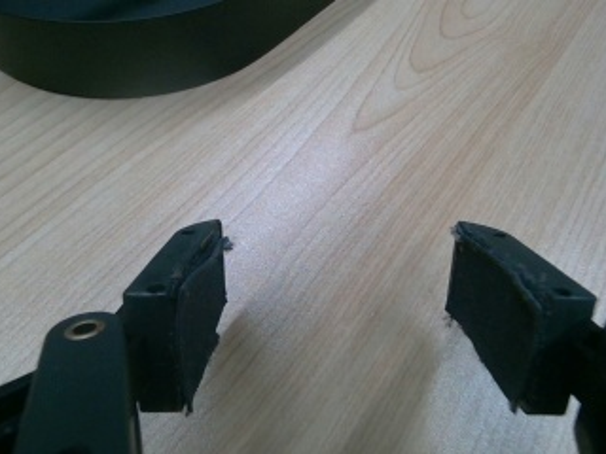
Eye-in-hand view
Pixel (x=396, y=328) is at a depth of 0.12 meters.
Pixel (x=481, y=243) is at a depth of 0.09 meters.
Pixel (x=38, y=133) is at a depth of 0.15 meters.
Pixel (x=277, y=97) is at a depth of 0.17 meters.
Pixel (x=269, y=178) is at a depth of 0.15 meters.
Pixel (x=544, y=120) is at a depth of 0.16 meters.
